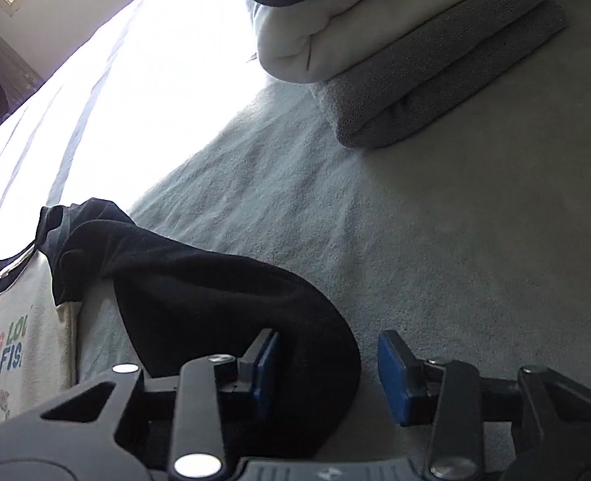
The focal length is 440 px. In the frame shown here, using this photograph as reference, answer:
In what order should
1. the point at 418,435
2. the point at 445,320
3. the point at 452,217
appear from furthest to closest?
the point at 452,217 → the point at 445,320 → the point at 418,435

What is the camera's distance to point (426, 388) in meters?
0.094

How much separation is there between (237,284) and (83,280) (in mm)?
180

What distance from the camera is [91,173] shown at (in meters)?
0.458

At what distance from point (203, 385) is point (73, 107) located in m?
0.853

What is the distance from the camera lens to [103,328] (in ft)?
0.872

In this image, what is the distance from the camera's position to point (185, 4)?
696 mm

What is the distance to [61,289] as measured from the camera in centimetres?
29.9

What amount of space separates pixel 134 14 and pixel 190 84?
0.819 metres

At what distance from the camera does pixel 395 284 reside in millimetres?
169

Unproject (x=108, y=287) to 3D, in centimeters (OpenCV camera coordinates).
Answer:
(-13.1, 3.3, 28.7)

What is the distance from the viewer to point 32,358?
30.3 centimetres

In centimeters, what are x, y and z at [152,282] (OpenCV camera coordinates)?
(-7.3, 2.1, 21.5)

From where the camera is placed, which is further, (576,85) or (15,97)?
(15,97)

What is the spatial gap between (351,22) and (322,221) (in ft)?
0.334

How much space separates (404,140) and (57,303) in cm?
26.6

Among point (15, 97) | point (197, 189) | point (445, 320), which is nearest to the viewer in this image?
point (445, 320)

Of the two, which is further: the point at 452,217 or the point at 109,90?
the point at 109,90

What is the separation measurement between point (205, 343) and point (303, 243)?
0.068 meters

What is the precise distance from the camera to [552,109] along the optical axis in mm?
168

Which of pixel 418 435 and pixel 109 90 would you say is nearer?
pixel 418 435

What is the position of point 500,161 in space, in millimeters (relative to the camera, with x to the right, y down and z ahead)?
(87, -34, 171)

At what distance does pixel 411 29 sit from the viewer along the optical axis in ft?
0.645
